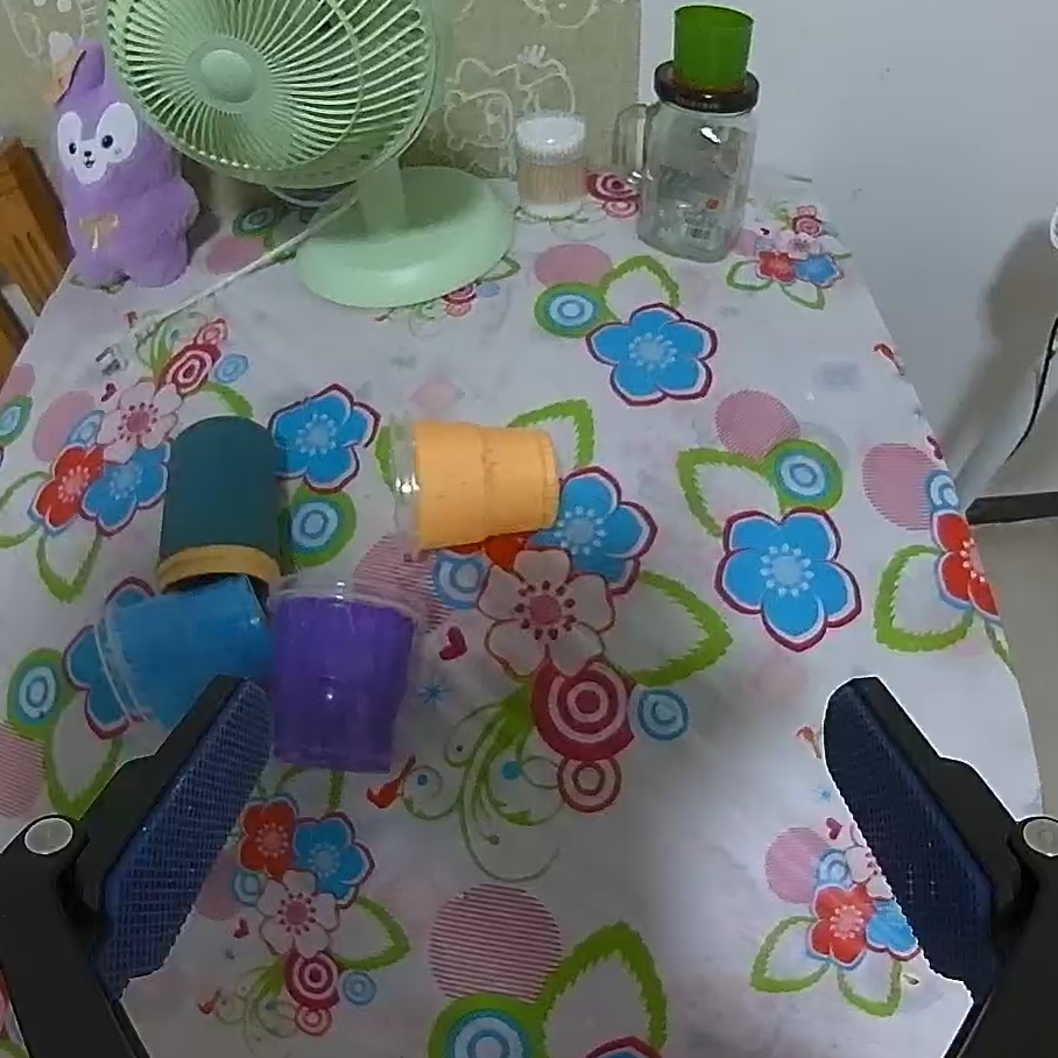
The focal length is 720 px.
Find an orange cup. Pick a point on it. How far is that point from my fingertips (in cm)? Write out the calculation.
Where the fingertips would meet: pixel (550, 682), depth ≈ 12.9 cm
Orange cup: pixel (470, 484), depth ≈ 33.8 cm
Forward = object depth - fingertip depth = 33.8 - 12.9 = 20.9 cm
Right of the fingertips ≈ -3.6 cm
Down from the fingertips ≈ -3.7 cm
Distance = √(forward² + right² + down²) = √(20.9² + (-3.6)² + (-3.7)²) = 21.5 cm
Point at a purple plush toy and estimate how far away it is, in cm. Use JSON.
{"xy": [127, 200], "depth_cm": 47.5}
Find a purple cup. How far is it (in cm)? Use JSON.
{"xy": [340, 642], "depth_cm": 28.7}
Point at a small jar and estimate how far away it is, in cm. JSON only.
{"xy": [548, 142], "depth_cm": 50.1}
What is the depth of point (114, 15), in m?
0.29
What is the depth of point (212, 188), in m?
0.58
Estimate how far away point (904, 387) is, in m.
0.44
